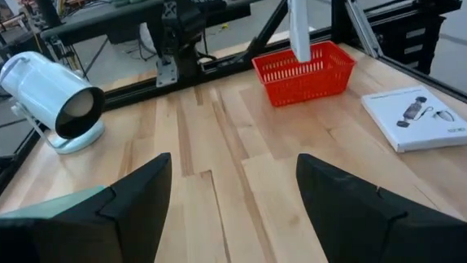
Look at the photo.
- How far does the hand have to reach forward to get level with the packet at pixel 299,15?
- 10.4 inches
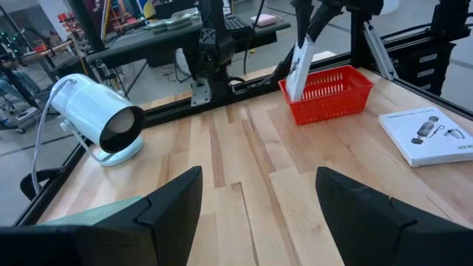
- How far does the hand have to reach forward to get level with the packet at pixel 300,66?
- 13.9 inches
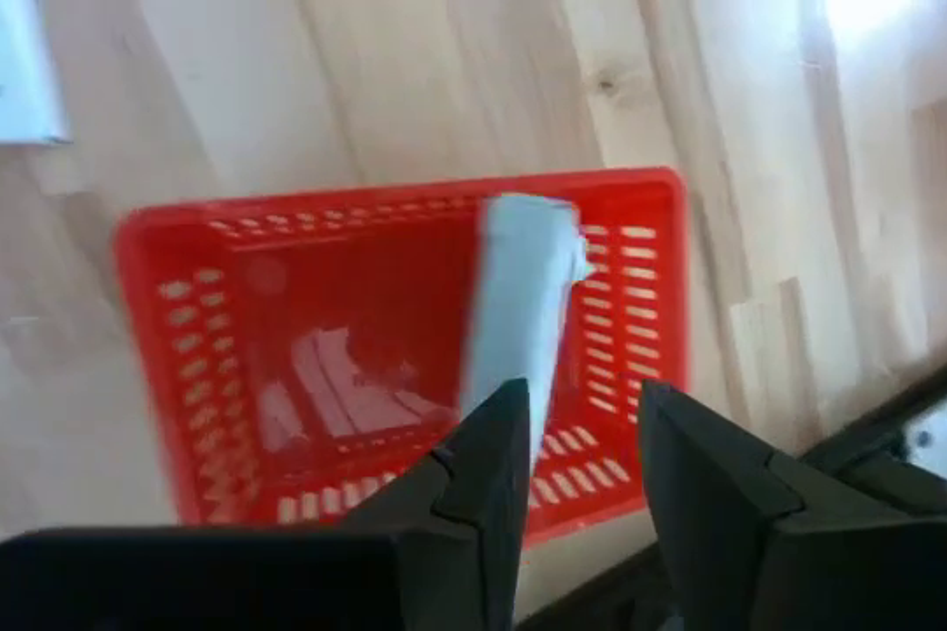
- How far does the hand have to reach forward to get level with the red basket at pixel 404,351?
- 3.4 inches
